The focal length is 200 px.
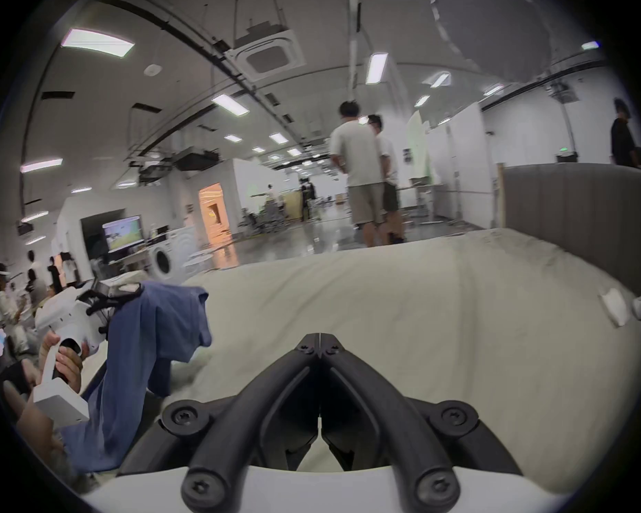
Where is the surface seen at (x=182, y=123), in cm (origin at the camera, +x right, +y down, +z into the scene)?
(-380.2, -366.3, 366.6)

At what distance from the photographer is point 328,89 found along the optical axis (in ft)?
15.327

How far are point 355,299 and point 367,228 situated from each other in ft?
5.024

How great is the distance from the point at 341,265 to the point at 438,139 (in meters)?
3.661

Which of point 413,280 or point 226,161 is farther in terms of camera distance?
point 226,161

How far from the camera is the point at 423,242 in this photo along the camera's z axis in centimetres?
88.7

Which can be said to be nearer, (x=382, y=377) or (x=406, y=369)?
(x=382, y=377)

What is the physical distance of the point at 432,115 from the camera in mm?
4387

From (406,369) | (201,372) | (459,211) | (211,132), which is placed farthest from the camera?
(211,132)

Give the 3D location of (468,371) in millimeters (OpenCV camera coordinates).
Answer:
(229, 178, 210)

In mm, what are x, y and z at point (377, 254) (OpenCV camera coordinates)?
(253, -10, 852)

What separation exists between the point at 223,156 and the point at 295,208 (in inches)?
141.08

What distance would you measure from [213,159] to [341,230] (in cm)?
531.9

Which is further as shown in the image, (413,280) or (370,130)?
(370,130)

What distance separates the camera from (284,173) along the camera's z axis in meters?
7.109

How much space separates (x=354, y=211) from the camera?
6.263 ft

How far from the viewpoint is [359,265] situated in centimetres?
75.7

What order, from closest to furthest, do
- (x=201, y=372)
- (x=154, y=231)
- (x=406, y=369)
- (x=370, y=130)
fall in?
(x=406, y=369), (x=201, y=372), (x=370, y=130), (x=154, y=231)

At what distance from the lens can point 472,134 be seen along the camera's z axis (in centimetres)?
181.4

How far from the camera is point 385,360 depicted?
292 mm

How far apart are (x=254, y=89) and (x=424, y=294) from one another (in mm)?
5371

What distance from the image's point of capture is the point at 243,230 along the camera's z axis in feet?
20.834

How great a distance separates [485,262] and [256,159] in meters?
8.118
